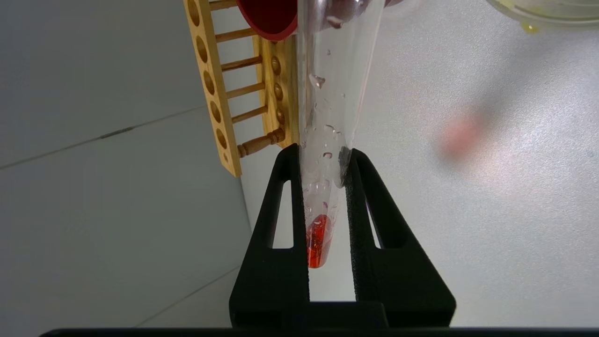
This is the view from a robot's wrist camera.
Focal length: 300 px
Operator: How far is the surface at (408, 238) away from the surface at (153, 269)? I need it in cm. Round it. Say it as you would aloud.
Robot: sixty-three centimetres
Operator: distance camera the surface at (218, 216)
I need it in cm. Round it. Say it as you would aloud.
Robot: sixty-five centimetres
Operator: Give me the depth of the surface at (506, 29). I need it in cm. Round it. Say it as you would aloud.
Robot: fifteen centimetres
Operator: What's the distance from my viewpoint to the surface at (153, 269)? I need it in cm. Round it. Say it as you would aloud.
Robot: sixty centimetres
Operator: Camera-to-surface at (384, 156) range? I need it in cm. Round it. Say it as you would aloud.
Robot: twenty-six centimetres
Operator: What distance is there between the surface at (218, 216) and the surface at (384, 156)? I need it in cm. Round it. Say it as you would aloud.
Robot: forty-seven centimetres
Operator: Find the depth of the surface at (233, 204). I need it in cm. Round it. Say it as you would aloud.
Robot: sixty-five centimetres
